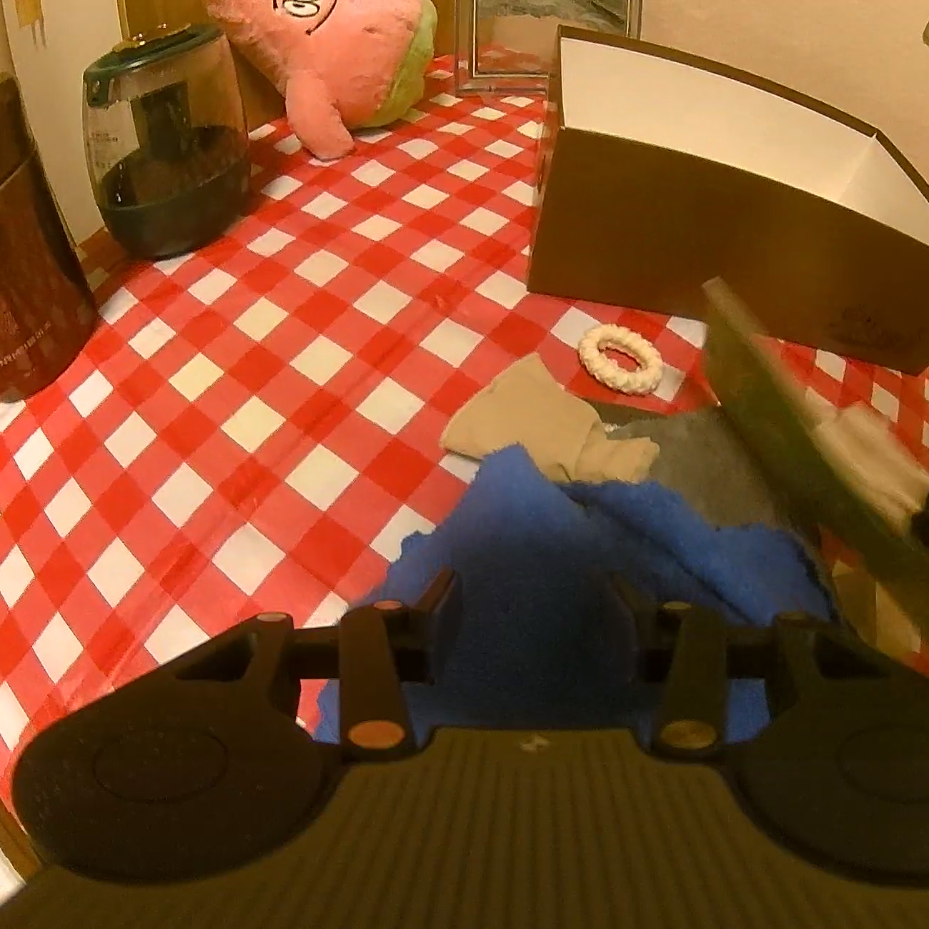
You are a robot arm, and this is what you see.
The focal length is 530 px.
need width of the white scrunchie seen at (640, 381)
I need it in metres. About 0.050 m across.
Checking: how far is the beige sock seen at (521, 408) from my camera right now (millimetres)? I'd say 245 mm.
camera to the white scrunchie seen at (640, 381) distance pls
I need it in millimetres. Depth: 292 mm.
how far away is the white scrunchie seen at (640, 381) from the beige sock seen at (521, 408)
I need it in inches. That's roughly 3.3 in.
